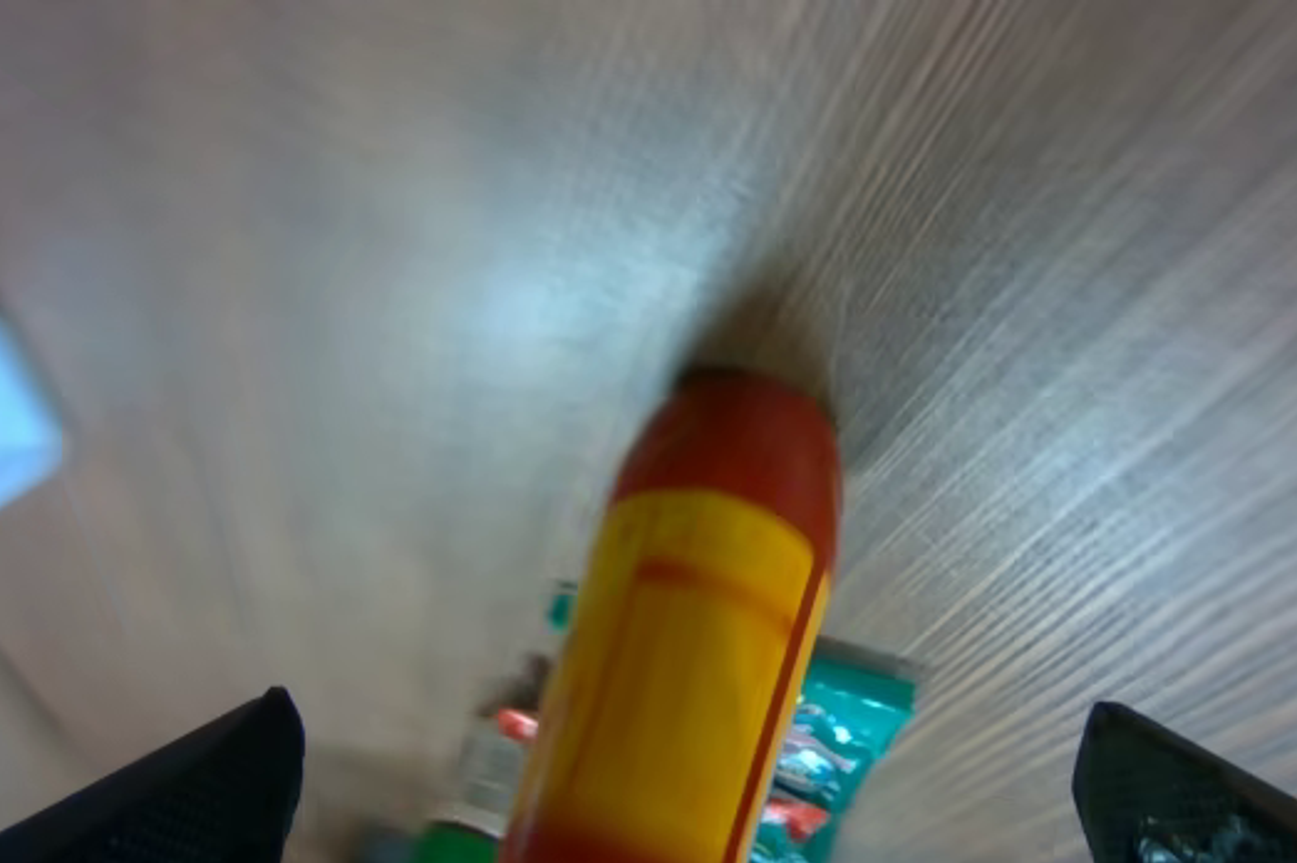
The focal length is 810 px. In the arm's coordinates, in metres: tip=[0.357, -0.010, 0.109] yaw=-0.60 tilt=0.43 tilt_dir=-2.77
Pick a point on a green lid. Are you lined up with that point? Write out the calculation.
Green lid: at (457, 851)
Going straight down, the gripper lands at: (832, 226)
Error right in the picture ≈ -0.122 m
Error up in the picture ≈ -0.292 m
Picture right, in the arm's axes = (cos(yaw), sin(yaw)) = (cos(-0.60), sin(-0.60)) = (0.825, -0.565)
Picture up, in the arm's axes = (-sin(yaw), cos(yaw)) = (0.565, 0.825)
Move = error right × picture right + error up × picture up = -0.122 × (0.825, -0.565) + (-0.292) × (0.565, 0.825) = (-0.266, -0.172) m
Target = tip + move = (0.357, -0.010) + (-0.266, -0.172) = (0.091, -0.182) m
Distance to move = √((-0.266)² + (-0.172)²) = 0.317 m
Lined up (within 0.02 m)? 0.317 ≥ 0.02, so no
